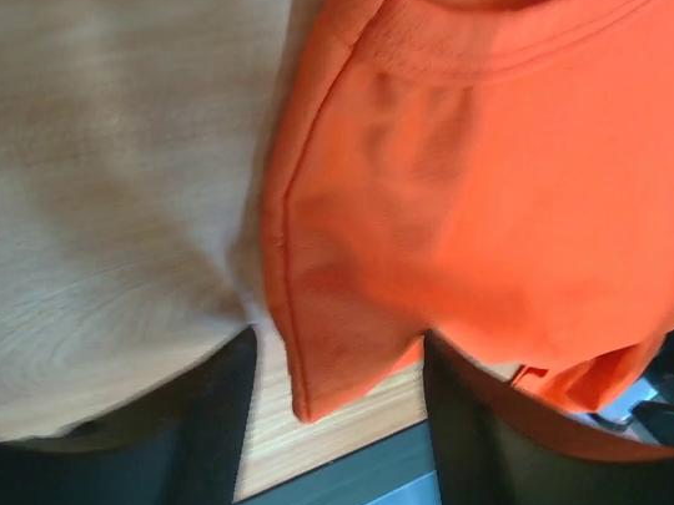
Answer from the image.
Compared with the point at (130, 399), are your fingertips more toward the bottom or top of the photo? Top.
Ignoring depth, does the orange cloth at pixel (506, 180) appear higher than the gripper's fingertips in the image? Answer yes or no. Yes.
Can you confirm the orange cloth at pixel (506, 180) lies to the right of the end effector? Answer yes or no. Yes.
